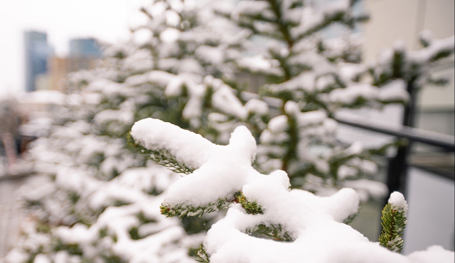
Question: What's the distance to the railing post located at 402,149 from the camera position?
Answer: approx. 1.67 m

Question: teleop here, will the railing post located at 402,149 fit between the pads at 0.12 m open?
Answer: yes

